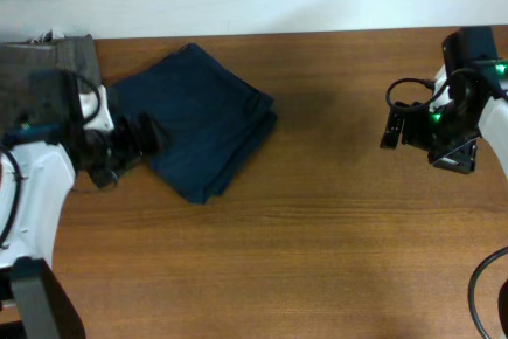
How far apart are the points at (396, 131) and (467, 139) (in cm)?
10.2
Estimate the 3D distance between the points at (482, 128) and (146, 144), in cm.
45.9
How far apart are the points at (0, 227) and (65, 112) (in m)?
0.214
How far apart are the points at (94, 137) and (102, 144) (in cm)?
1.4
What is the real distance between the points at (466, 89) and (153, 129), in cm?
43.3
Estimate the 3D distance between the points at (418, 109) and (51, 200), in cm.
49.2
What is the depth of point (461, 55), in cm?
66.8
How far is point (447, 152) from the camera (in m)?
0.747
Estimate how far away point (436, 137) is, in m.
0.723
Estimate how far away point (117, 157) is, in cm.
76.0
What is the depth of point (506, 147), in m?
0.553
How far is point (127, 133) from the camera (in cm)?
76.6
